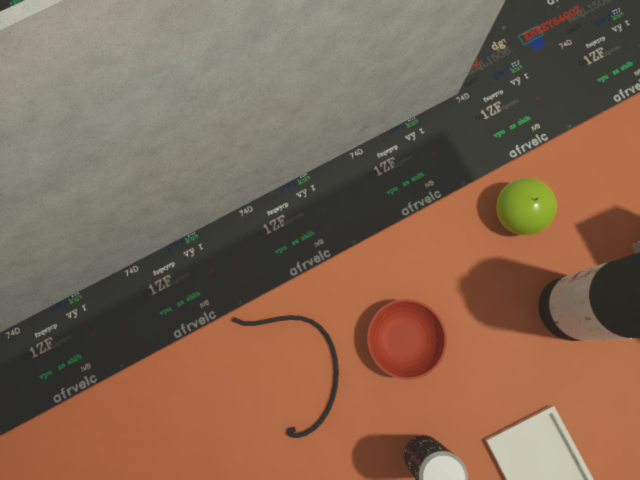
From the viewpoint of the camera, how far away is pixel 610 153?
2.726 ft

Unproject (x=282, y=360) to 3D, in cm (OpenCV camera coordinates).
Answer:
(-5.1, 16.3, 78.0)

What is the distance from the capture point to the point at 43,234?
114.2 centimetres

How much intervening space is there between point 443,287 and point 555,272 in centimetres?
15.7

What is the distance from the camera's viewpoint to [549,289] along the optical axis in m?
0.77

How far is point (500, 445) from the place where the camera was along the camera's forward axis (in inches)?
29.66

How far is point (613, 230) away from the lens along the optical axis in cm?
80.9

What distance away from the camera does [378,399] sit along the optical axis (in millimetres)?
769

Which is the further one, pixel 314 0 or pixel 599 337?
pixel 314 0

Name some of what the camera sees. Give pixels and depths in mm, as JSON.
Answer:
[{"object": "bowl", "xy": [407, 339], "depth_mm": 779}]

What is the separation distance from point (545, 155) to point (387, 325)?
0.34 metres

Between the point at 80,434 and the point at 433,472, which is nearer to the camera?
the point at 433,472

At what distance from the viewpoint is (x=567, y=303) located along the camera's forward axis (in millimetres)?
694

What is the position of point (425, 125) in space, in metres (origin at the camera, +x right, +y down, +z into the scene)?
(0.305, -0.331, 1.668)

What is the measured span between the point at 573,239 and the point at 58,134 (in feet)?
2.49

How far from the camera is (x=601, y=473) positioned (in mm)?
748

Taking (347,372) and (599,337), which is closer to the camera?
(599,337)

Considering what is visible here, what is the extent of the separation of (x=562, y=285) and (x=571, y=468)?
24.0 cm
